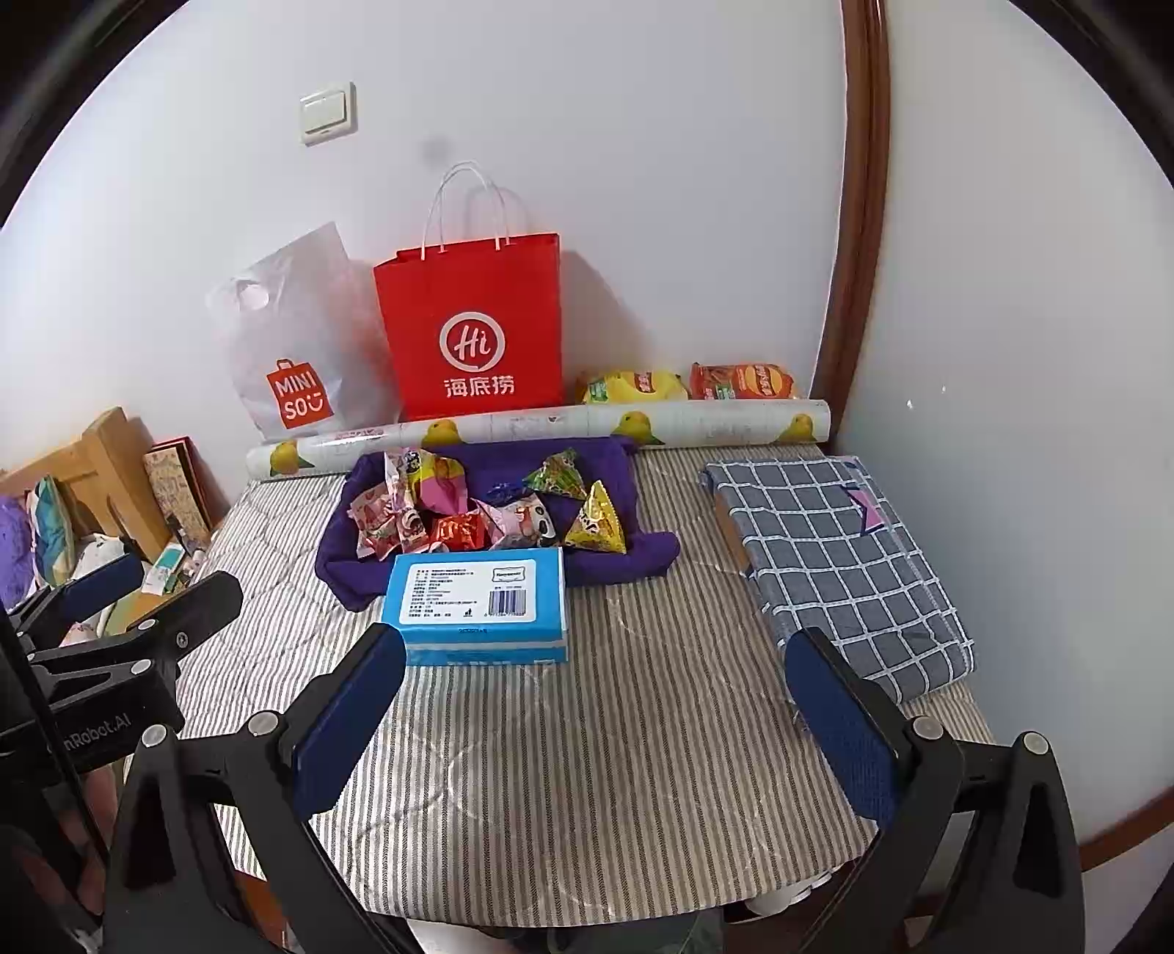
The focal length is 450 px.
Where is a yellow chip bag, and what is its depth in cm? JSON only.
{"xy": [632, 386], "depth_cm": 64.9}
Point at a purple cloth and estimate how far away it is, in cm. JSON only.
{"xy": [353, 566], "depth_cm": 40.4}
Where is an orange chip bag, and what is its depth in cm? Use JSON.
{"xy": [742, 382], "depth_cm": 67.0}
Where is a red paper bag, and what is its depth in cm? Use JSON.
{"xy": [474, 323], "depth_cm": 51.5}
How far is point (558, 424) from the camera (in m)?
0.567
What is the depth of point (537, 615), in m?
0.346
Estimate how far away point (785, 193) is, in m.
0.536
